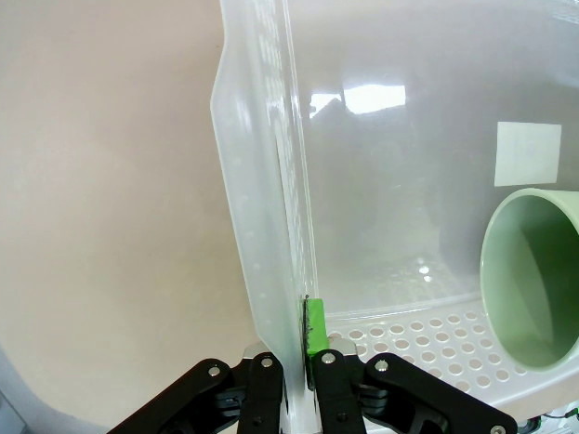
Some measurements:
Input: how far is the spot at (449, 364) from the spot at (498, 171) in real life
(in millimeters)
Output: 121
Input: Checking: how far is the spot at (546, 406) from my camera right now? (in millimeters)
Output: 248
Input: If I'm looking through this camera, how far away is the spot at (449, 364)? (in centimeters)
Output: 17.0
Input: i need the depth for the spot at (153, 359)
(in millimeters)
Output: 251
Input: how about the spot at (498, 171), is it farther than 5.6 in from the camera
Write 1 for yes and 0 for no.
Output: 1
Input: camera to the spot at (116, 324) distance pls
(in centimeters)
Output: 24.0
